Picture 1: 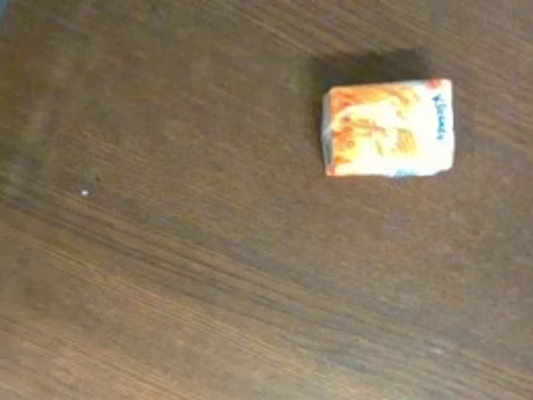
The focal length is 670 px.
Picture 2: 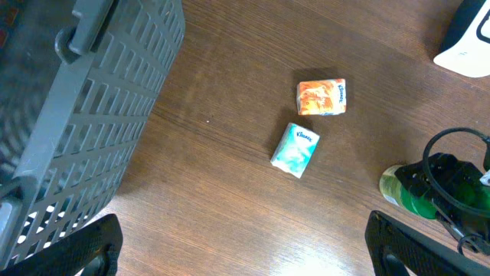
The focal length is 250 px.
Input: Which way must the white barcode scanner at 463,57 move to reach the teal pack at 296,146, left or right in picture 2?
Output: Left
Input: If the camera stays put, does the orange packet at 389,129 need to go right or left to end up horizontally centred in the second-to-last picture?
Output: Left
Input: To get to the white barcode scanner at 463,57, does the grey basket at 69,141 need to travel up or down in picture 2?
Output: Up
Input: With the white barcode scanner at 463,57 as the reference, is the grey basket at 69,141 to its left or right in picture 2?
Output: Left
